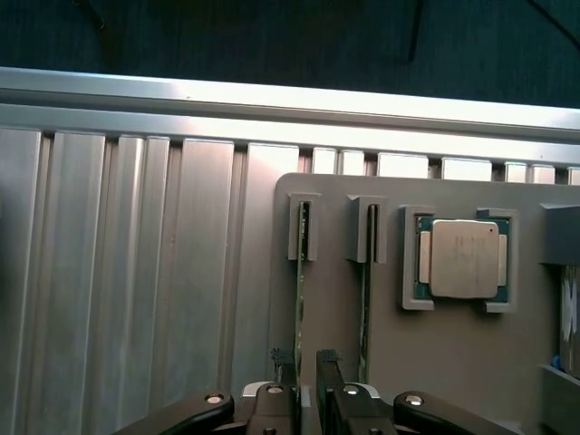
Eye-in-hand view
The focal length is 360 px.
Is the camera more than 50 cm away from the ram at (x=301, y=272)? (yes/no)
No
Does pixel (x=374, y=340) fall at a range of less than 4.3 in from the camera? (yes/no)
No
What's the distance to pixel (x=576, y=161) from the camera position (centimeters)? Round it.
22 cm
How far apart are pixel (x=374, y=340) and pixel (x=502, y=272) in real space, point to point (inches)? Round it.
3 in
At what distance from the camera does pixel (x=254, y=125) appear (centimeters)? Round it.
22 cm
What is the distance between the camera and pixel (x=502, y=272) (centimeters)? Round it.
20 cm
